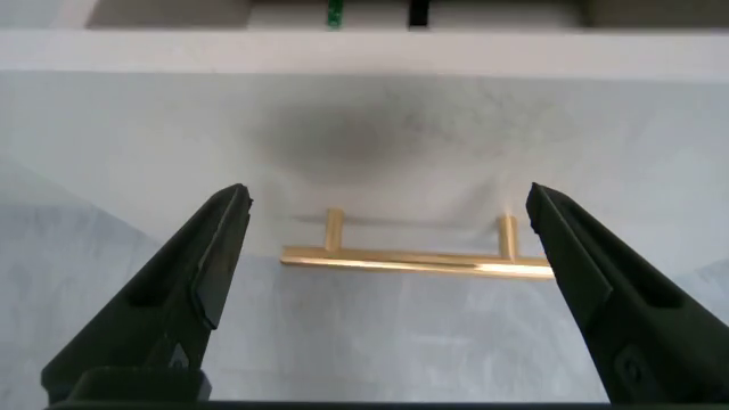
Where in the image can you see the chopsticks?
[336, 14]

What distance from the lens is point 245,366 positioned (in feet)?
1.429

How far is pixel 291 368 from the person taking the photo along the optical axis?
0.431m
